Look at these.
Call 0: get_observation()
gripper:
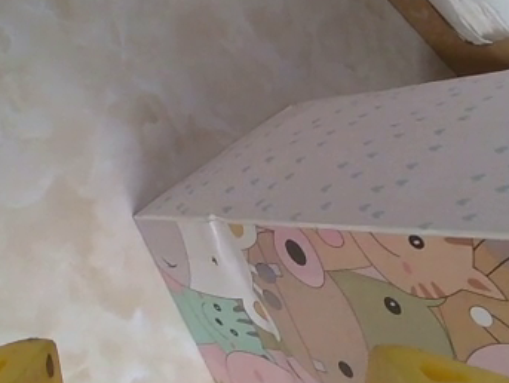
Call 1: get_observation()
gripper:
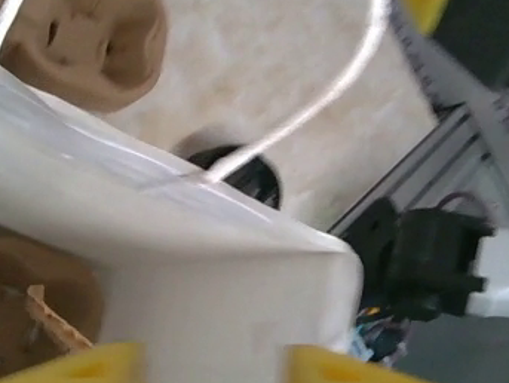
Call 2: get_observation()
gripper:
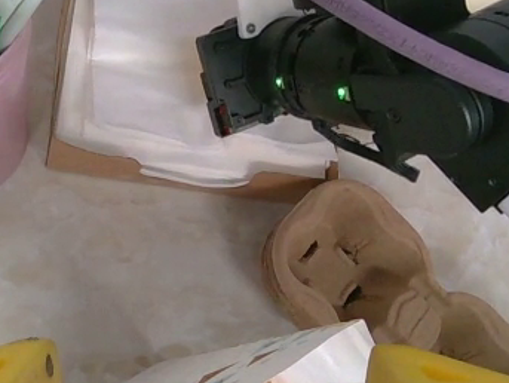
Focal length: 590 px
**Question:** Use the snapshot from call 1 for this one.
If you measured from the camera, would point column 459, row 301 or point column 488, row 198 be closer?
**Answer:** point column 459, row 301

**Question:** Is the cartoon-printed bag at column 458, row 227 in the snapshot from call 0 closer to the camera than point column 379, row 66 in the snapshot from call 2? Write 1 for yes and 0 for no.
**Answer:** 1

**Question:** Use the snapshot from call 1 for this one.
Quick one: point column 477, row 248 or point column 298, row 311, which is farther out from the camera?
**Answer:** point column 477, row 248

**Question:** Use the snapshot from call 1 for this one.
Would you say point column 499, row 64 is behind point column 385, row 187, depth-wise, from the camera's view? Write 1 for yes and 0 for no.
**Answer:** 0

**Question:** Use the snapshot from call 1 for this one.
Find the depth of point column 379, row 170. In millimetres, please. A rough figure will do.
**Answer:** about 658 mm

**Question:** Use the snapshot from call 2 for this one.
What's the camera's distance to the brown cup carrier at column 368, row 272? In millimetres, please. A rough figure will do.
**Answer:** about 440 mm

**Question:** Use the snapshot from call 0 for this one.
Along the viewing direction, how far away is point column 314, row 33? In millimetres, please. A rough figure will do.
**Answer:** about 322 mm

